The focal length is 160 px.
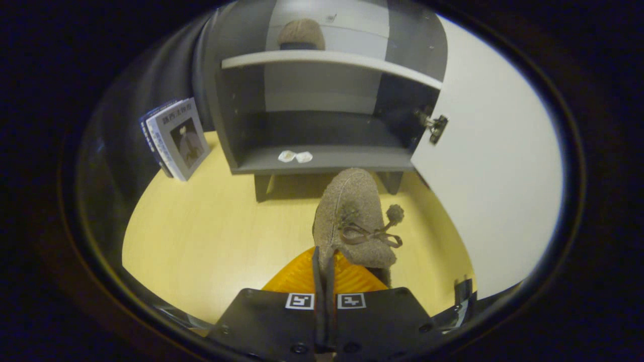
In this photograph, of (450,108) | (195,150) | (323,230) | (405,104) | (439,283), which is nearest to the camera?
(323,230)

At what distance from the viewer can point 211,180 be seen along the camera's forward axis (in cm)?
39.6

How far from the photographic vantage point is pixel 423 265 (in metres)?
0.277

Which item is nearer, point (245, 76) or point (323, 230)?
point (323, 230)

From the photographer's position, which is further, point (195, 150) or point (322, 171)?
point (195, 150)

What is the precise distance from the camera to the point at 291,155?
29.6 centimetres

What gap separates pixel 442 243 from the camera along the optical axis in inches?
12.53

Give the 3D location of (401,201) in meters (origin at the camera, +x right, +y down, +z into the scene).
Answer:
(0.201, 0.043, 0.410)

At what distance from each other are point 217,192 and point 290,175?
0.207m

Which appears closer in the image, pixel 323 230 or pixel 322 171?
pixel 323 230

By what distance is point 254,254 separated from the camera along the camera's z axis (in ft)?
0.901

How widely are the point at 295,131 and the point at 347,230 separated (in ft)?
1.030

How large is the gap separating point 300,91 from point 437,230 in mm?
613

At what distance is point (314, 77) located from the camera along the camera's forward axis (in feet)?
1.316

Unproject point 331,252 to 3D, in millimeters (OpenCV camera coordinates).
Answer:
(4, 61, 125)

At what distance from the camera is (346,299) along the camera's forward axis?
6.3 cm

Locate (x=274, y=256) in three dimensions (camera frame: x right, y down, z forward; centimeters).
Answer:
(-9.8, 15.1, 28.0)

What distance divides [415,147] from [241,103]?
0.380m

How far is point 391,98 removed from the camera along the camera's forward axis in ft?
1.256

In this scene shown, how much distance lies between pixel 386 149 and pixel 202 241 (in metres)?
0.480

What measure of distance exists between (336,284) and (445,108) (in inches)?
12.42

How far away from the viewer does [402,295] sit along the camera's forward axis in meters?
0.060

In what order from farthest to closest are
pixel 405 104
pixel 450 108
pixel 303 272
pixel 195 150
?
pixel 195 150 > pixel 405 104 > pixel 450 108 > pixel 303 272
